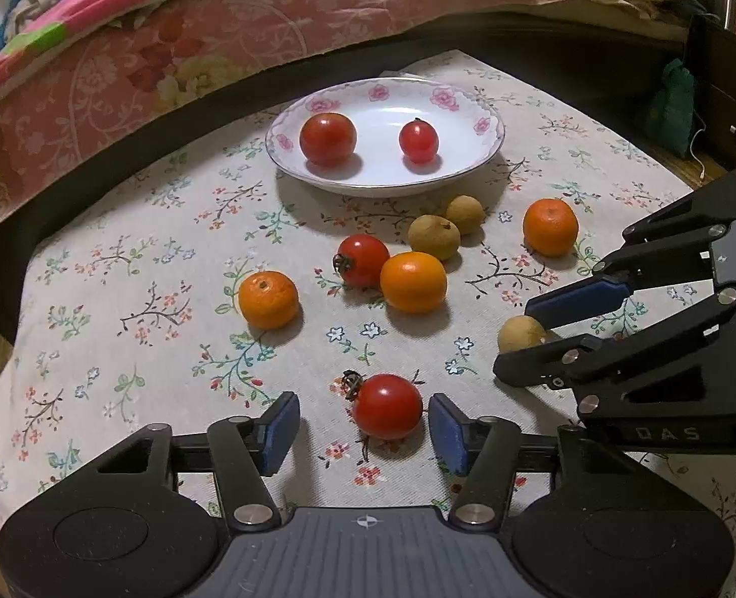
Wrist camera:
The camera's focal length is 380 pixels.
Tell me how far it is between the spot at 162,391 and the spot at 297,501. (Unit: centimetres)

9.4 centimetres

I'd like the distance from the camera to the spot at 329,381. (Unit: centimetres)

17.6 centimetres

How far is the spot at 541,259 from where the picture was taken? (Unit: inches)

8.3 inches

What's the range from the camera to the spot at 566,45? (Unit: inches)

19.3 inches

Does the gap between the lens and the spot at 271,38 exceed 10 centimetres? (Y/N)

Y

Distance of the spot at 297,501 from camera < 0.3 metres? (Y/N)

Y

